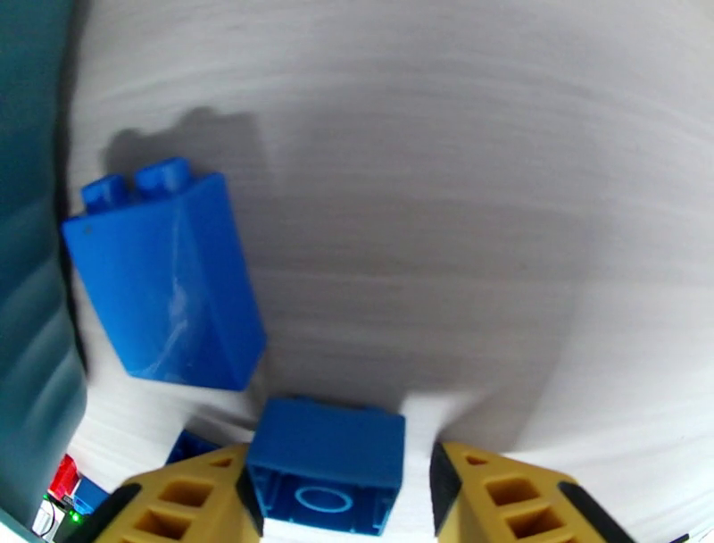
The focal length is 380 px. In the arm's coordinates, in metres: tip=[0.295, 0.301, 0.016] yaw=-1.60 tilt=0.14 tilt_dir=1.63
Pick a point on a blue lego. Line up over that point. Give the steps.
Blue lego: pixel (326, 464)
Where the gripper would land: (363, 463)
Gap right in the image ≈ -0.006 m
Gap up in the image ≈ 0.022 m
Image right, in the arm's axes = (cos(yaw), sin(yaw)) = (cos(-1.60), sin(-1.60)) = (-0.029, -1.000)
Image up, in the arm's axes = (-sin(yaw), cos(yaw)) = (1.000, -0.029)
Move = gap right · image right + gap up · image up = -0.006 · (-0.029, -1.000) + 0.022 · (1.000, -0.029) = (0.022, 0.005) m
Target = tip + move = (0.295, 0.301) + (0.022, 0.005) = (0.317, 0.306) m
Distance to move = √(0.022² + 0.005²) = 0.023 m
Lined up to begin with (within 0.02 m)? 0.023 ≥ 0.02, so no
